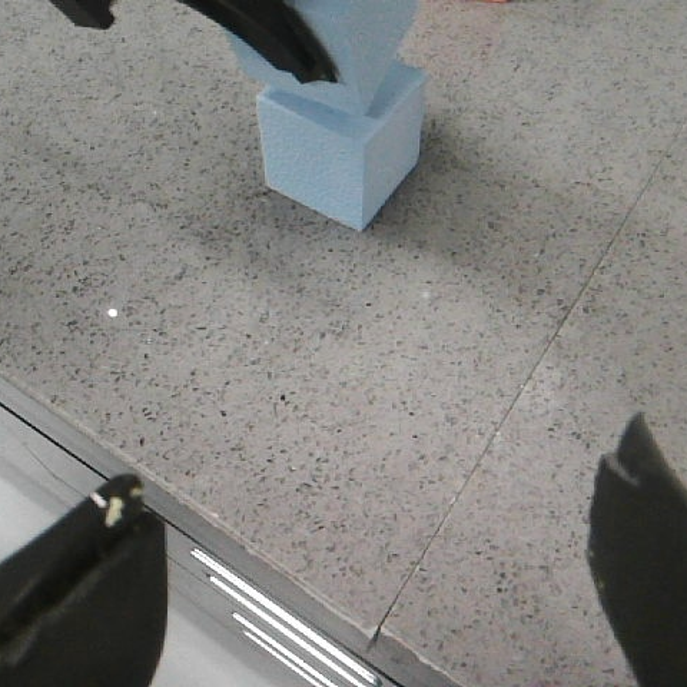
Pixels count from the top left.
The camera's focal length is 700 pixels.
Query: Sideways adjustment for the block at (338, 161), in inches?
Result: Around 0.5 inches to the left.
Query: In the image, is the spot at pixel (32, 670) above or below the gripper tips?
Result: In the image, the spot at pixel (32, 670) is below the gripper tips.
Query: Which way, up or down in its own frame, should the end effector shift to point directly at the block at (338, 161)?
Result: Move up.
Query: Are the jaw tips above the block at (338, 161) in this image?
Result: No.
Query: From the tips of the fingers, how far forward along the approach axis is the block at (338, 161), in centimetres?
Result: 23.5 centimetres more.
